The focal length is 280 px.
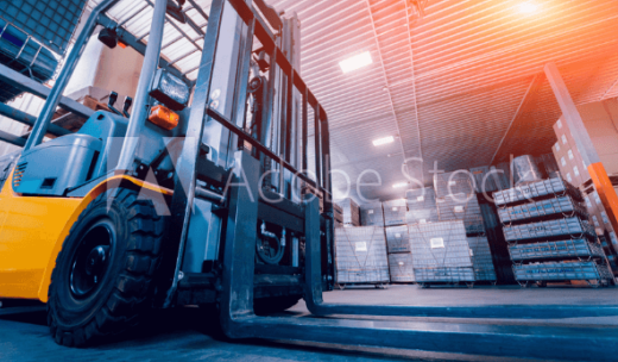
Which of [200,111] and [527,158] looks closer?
[200,111]

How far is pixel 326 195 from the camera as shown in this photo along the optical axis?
2768mm

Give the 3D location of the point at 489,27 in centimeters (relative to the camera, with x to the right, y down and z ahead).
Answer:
(400, -339, 596)

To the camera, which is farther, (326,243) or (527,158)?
(527,158)

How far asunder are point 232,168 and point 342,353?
1037 mm

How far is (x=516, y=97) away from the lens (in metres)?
8.01

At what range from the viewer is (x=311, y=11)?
5957mm

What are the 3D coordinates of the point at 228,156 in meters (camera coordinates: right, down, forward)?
(-0.60, -0.18, 2.10)

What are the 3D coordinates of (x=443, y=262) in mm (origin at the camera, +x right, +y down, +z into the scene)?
(3428, 2057, 6957)

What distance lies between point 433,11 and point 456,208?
580 cm

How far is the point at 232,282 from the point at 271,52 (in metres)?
1.88

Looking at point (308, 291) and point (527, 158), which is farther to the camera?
point (527, 158)

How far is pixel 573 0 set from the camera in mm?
5336

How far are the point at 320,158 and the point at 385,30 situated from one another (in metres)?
4.83

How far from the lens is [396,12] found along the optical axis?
19.0ft

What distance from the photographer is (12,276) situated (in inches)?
79.2

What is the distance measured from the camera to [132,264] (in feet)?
4.05

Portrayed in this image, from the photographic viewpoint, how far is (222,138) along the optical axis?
2020 mm

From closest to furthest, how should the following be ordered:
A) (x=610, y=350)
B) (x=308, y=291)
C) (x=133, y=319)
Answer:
1. (x=610, y=350)
2. (x=133, y=319)
3. (x=308, y=291)

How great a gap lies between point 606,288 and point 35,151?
8058mm

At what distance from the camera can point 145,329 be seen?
1795 mm

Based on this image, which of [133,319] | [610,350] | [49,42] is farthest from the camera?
[49,42]

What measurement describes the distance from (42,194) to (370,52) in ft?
22.0
